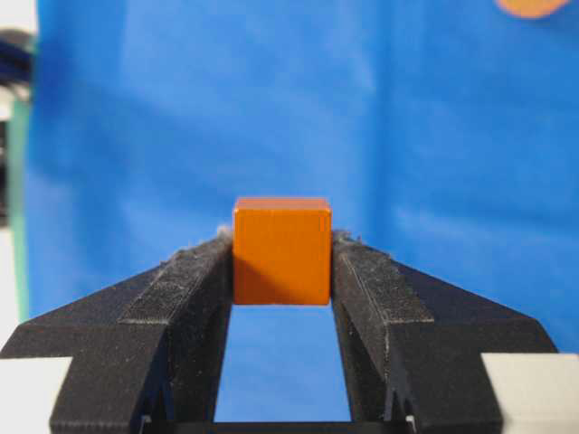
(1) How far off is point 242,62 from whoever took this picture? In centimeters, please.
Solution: It's 38.6cm away.
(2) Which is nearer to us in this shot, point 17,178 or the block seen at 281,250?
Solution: It's the block seen at 281,250.
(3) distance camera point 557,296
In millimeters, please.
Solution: 372mm, roughly.
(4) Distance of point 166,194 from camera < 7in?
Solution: no
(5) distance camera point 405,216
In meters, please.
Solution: 0.378m or so.
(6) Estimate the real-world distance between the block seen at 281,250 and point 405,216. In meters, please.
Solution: Approximately 0.242m.
